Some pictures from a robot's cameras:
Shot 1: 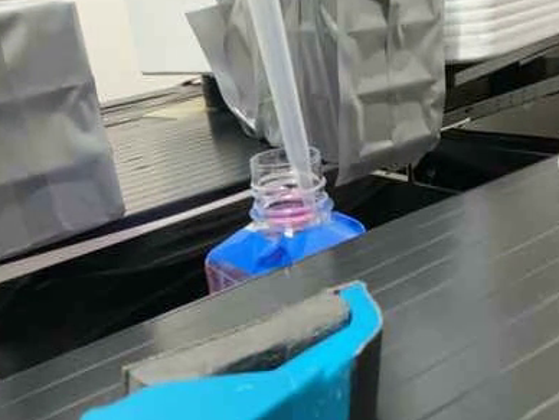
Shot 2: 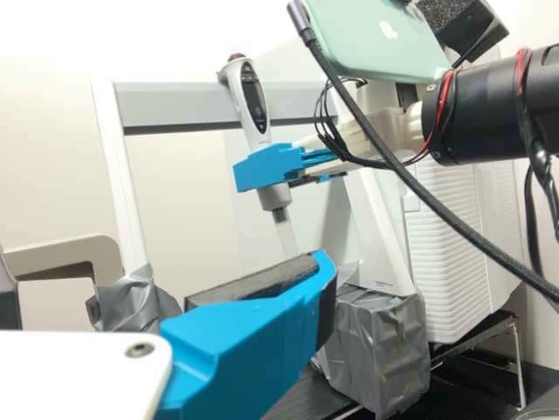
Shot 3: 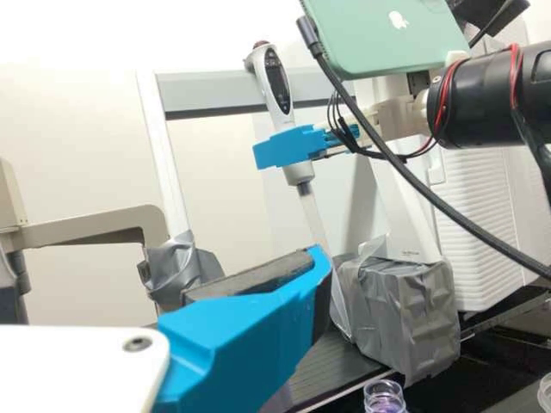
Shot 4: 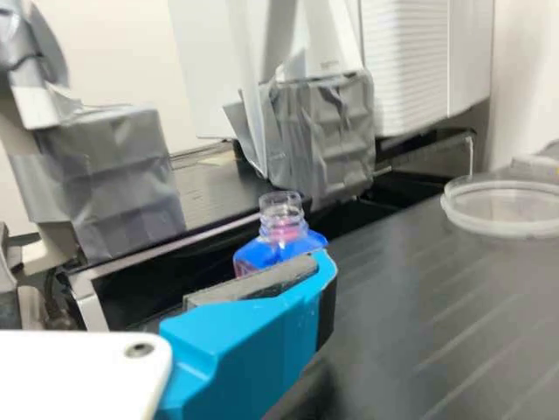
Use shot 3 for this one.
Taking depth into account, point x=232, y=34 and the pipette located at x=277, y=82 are 38.1 centimetres apart.
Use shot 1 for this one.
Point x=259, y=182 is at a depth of 30.7 centimetres.
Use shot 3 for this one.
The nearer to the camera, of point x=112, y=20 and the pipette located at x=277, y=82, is the pipette located at x=277, y=82.
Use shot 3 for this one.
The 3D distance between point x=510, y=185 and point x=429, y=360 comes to 27.6 centimetres.
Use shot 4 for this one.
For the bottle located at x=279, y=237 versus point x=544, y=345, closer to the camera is point x=544, y=345.
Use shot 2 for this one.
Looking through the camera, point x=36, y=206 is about 58.1 centimetres away.
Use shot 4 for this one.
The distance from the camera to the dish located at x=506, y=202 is 32.5 centimetres.
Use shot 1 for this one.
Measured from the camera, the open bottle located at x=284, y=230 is 30.0 centimetres away.
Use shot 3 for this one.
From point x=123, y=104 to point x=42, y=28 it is 16.6 centimetres.
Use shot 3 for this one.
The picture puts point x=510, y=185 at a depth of 53.5 centimetres.
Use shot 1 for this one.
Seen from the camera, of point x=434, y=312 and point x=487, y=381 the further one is point x=434, y=312.
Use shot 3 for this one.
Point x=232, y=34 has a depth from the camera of 74.2 centimetres.
